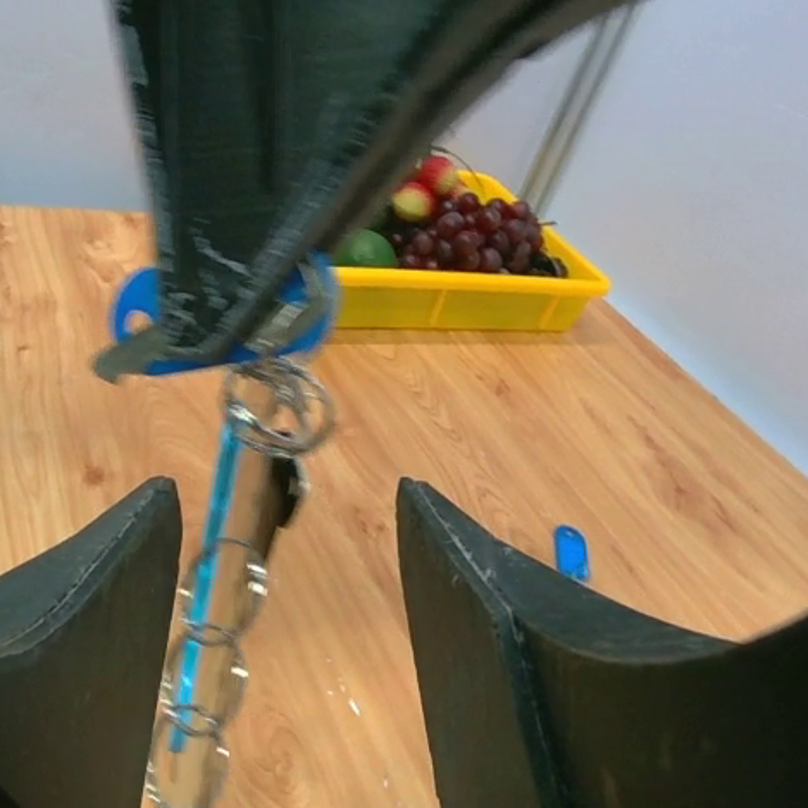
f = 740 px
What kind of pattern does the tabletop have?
Light brown wood grain
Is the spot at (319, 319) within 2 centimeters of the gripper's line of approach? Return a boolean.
False
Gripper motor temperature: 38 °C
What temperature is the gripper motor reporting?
The gripper motor is reporting 38 °C.
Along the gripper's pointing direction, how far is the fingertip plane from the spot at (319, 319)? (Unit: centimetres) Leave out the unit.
1.6
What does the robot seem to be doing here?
Lifting a chain of metal rings
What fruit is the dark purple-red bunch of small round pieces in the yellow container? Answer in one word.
Grapes
